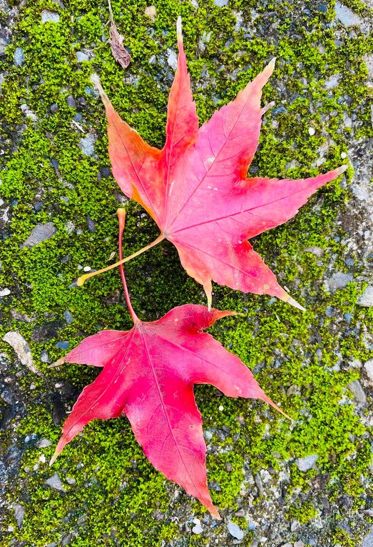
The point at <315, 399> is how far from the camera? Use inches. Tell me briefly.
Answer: Along the camera's viewing axis, the point at <315, 399> is 5.3in out.
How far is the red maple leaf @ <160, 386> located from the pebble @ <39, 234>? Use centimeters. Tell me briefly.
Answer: The Euclidean distance from the red maple leaf @ <160, 386> to the pebble @ <39, 234> measures 5.3cm.
